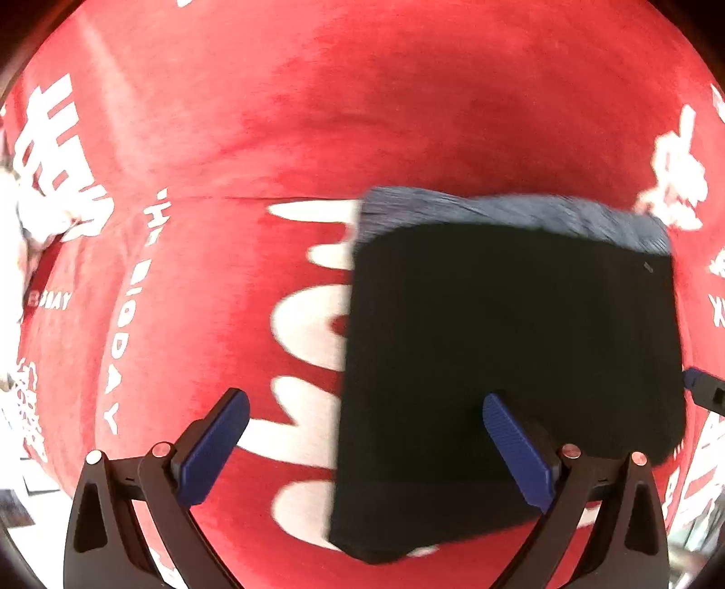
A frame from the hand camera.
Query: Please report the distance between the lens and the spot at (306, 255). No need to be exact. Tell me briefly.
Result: Roughly 0.21 metres from the viewpoint.
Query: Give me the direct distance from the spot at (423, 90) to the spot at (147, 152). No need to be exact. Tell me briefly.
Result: 0.28 metres
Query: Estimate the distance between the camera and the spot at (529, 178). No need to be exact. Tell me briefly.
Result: Roughly 0.17 metres.
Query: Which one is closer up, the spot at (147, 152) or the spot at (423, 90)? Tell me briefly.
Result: Looks like the spot at (423, 90).
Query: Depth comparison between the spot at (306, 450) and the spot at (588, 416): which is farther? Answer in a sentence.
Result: The spot at (306, 450) is more distant.
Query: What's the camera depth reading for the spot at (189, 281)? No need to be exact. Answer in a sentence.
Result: The depth is 0.22 metres.
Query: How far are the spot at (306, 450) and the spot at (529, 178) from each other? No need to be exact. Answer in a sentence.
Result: They're about 0.26 metres apart.
